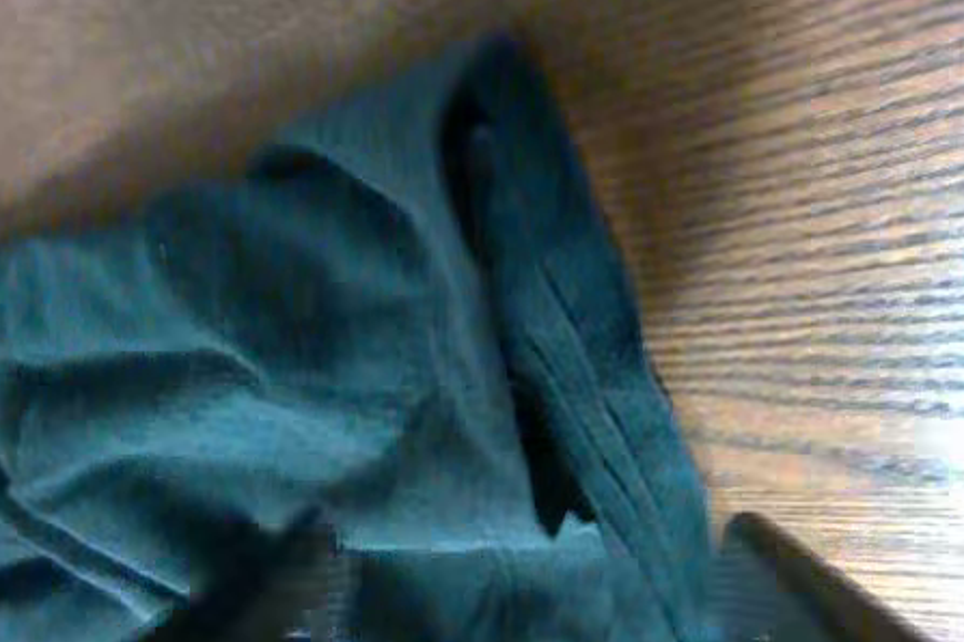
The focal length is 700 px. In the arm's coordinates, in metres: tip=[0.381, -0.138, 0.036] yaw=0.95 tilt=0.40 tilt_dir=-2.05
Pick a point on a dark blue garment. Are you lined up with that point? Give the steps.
Dark blue garment: at (335, 341)
Spot straight below the gripper: (620, 375)
Gap right in the picture ≈ -0.060 m
Gap up in the picture ≈ -0.005 m, ignoring height (the point only appears above the landing spot because of the viewpoint)
Picture right, in the arm's axes = (cos(yaw), sin(yaw)) = (cos(0.95), sin(0.95)) = (0.582, 0.813)
Picture up, in the arm's axes = (-sin(yaw), cos(yaw)) = (-0.813, 0.582)
Move = gap right × picture right + gap up × picture up = -0.060 × (0.582, 0.813) + (-0.005) × (-0.813, 0.582) = (-0.031, -0.052) m
Goal = tip + move = (0.381, -0.138) + (-0.031, -0.052) = (0.350, -0.190) m
Distance to move = √((-0.031)² + (-0.052)²) = 0.061 m
Lined up (within 0.02 m)? 0.061 ≥ 0.02, so no
